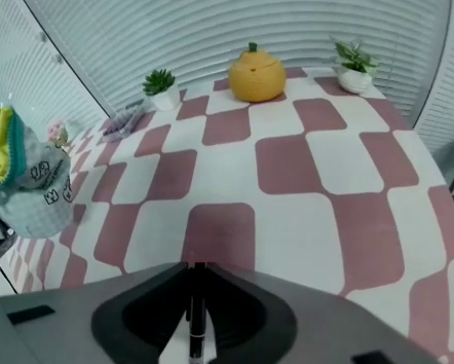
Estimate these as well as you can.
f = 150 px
Which is closest to the camera between the surface at [273, 55] and the orange pumpkin-shaped ornament @ [256, 75]?
Answer: The closer one is the orange pumpkin-shaped ornament @ [256, 75].
Checking: how far is the surface at [178, 210] from my camera right now in millimetres?
Answer: It's roughly 160 mm from the lens.
Need the farther of the surface at [270, 181] and the surface at [213, 168] from the camera.
Answer: The surface at [213, 168] is more distant.
Is the surface at [102, 179] nearer the camera than the surface at [264, 137], or is it the reverse?
Answer: Closer: the surface at [264, 137]
How far away does the surface at [214, 77] sit from the point where this was shot in millimetres?
Answer: Maybe 366 mm.
I want to know how far the surface at [213, 168] is from the orange pumpkin-shaped ornament @ [256, 75]. Answer in millimetres.
Answer: It comes to 152 mm.
